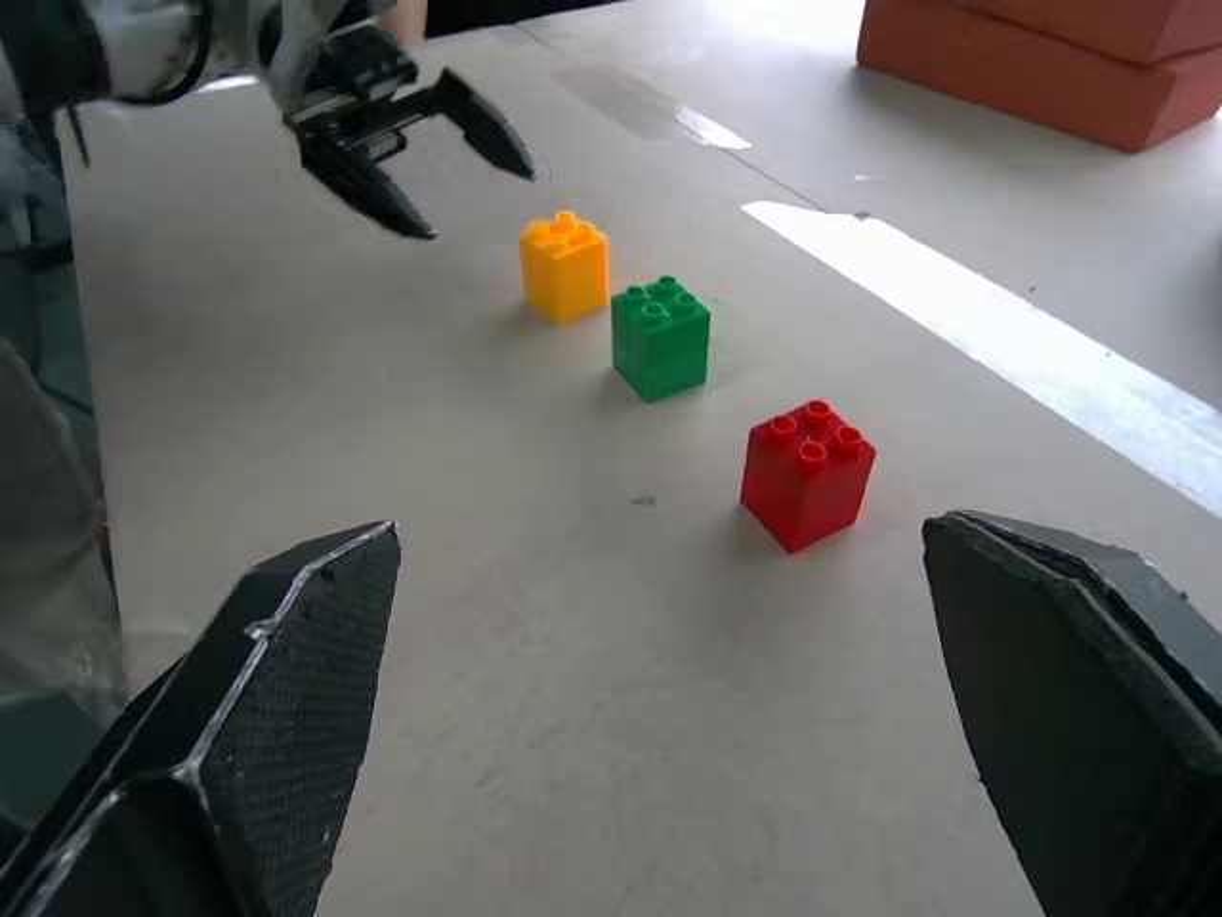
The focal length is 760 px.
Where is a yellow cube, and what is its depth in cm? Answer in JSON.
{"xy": [566, 276], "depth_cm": 34.7}
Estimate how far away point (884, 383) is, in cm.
32.0
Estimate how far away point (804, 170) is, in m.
0.47
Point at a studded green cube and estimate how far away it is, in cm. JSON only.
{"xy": [659, 323], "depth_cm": 29.8}
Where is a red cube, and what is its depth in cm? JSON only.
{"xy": [808, 459], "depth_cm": 23.5}
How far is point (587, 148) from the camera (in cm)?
49.9
